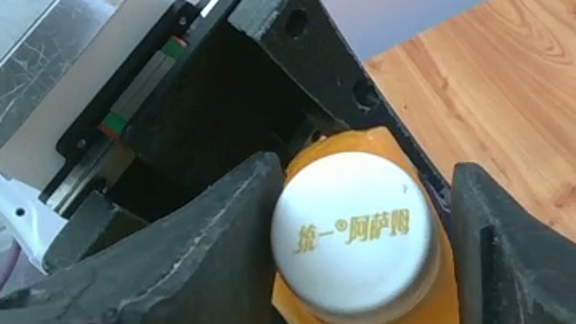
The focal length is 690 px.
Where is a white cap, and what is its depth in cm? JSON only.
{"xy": [355, 223], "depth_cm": 12.1}
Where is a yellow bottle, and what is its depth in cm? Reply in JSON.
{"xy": [363, 292], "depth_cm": 11.8}
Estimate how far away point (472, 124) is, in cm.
66.3
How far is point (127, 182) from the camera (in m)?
0.176
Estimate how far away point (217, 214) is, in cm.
10.7
